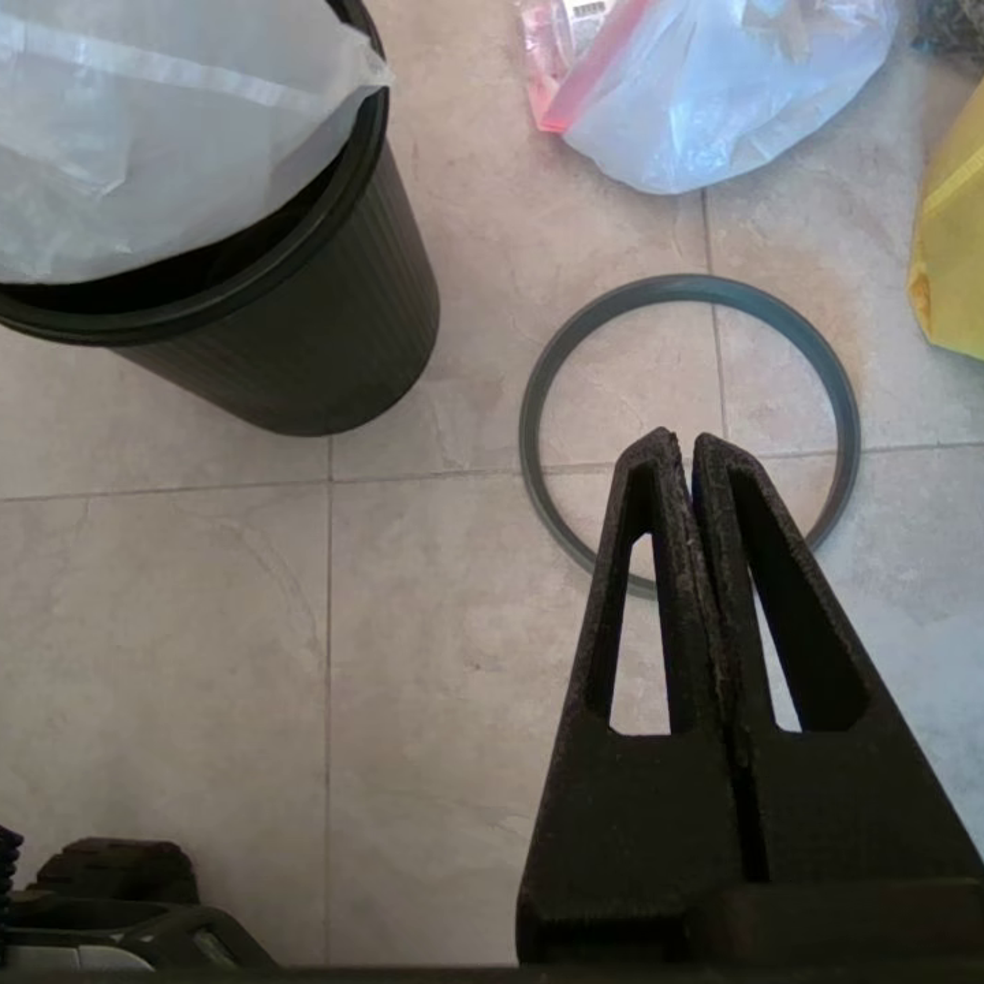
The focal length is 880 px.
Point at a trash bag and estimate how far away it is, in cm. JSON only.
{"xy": [709, 79], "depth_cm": 59.2}
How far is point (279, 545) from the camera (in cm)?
66.4
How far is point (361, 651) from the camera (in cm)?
64.6
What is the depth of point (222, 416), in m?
0.685
